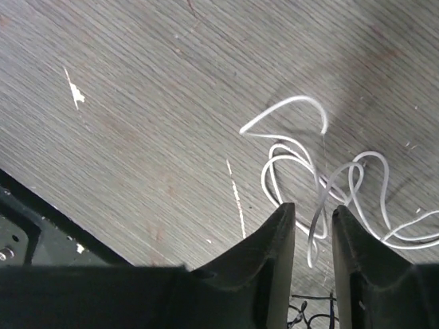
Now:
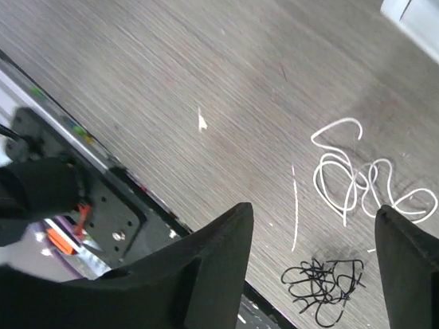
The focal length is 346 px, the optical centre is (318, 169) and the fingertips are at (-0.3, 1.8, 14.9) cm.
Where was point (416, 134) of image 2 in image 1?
[429, 109]
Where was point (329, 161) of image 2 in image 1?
[282, 155]
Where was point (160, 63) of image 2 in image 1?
out of view
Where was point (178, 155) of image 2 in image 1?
[56, 144]
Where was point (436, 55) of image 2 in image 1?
out of view
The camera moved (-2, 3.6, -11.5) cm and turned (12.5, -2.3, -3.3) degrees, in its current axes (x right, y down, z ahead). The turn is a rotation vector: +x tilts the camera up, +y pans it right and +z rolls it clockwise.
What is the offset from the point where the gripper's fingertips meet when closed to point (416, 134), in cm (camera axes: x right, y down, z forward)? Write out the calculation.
Match in image 1: (429, 109)
Lens distortion: small
Corrected for the turn = (429, 109) rotated by (-12.5, 2.3, 3.3) degrees = (444, 192)
Shift in y = 192 - 134 = 58 px
Pixels from centre = 192 - 169 = 23 px
Depth = (focal length * move down - pixels from centre * move ahead) / shift = (346 * 3.6 - 23 * (-11.5)) / 58 = (1245.6 - (-264.5)) / 58 = 1510.1 / 58 = 26.0 cm
Right of the camera = (x - centre x) * depth / focal length = (416 - 318) * 26.0 / 346 = 7.4 cm
Down from the camera = (y - centre y) * depth / focal length = (134 - 169) * 26.0 / 346 = -2.6 cm
From the fingertips = (right, down, depth) - fingertips = (7.4, -2.6, 26.0) - (-0.3, 1.8, 14.9) = (7.7, -4.4, 11.1) cm
Is that point where the fingertips would close? no
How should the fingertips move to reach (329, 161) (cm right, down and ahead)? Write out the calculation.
Match in image 1: (282, 155)
Lens distortion: small
Corrected for the turn = (282, 155) rotated by (-12.5, 2.3, 3.3) degrees = (294, 229)
Shift in y = 229 - 161 = 68 px
Pixels from centre = 229 - 169 = 60 px
Depth = (focal length * move down - pixels from centre * move ahead) / shift = (346 * 3.6 - 60 * (-11.5)) / 68 = (1245.6 - (-690)) / 68 = 1935.6 / 68 = 28.5 cm
Right of the camera = (x - centre x) * depth / focal length = (329 - 318) * 28.5 / 346 = 0.9 cm
Down from the camera = (y - centre y) * depth / focal length = (161 - 169) * 28.5 / 346 = -0.7 cm
From the fingertips = (right, down, depth) - fingertips = (0.9, -0.7, 28.5) - (-0.3, 1.8, 14.9) = (1.2, -2.5, 13.6) cm
Is that point where the fingertips would close? no
